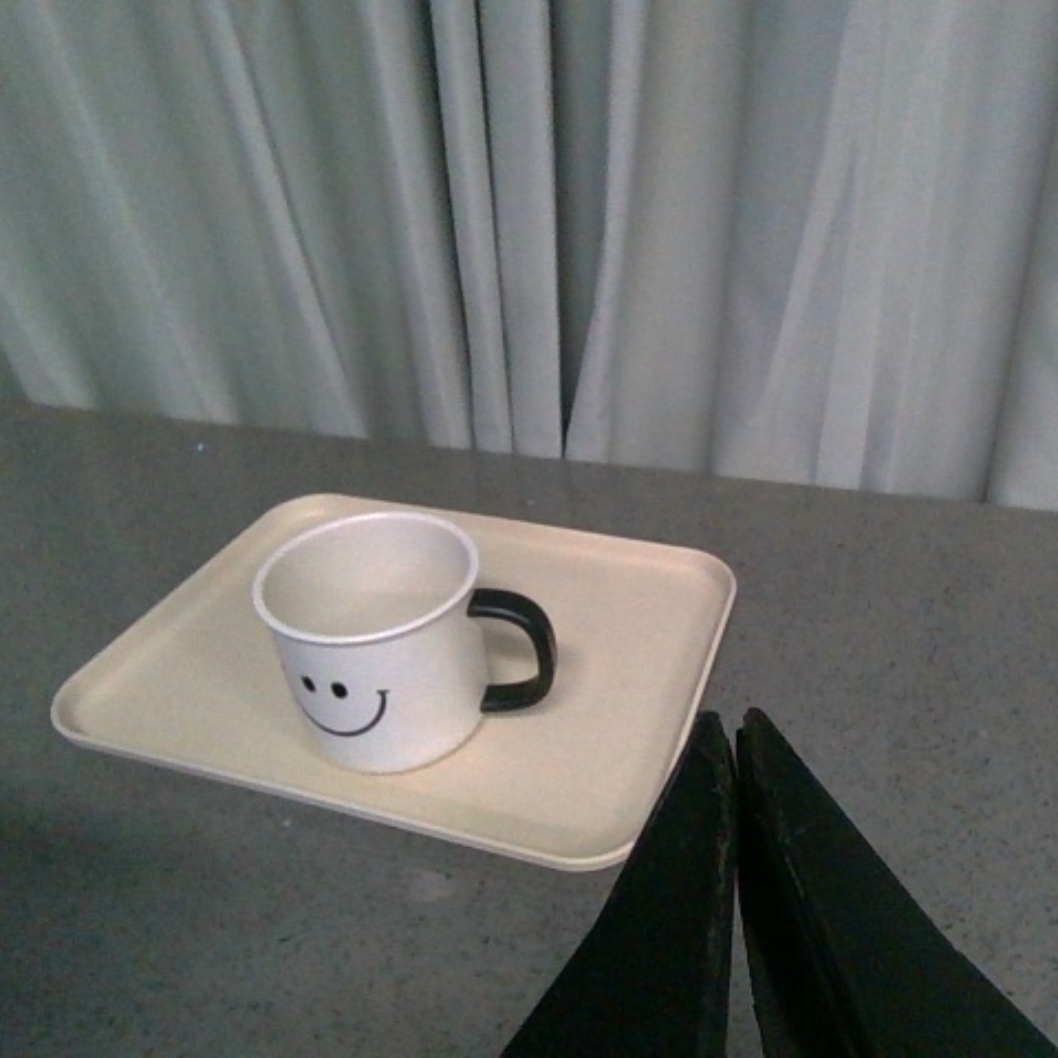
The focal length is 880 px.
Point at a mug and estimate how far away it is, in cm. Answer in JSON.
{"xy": [369, 600], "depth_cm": 42.7}
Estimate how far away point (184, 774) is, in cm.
39.8
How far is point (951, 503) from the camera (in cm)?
59.9
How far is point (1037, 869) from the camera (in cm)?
35.5
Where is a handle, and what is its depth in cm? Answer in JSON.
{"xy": [497, 605], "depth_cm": 37.5}
